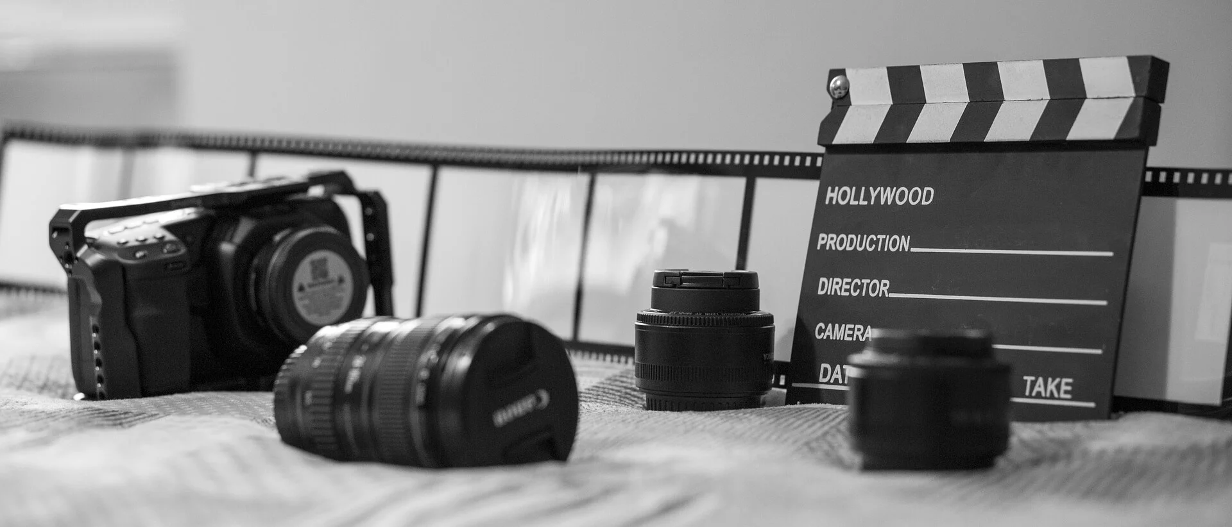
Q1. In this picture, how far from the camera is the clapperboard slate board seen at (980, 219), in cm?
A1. About 91.5 centimetres from the camera.

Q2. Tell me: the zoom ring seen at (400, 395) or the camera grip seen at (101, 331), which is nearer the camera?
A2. The zoom ring, I think.

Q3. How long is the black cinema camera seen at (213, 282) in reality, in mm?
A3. Estimated 196 millimetres.

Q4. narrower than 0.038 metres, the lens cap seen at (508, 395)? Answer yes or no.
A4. No

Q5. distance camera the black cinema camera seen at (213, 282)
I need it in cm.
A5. Around 99.1 centimetres.

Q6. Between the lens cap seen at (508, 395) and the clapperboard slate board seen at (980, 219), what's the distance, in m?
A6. Best guess: 0.317 metres.

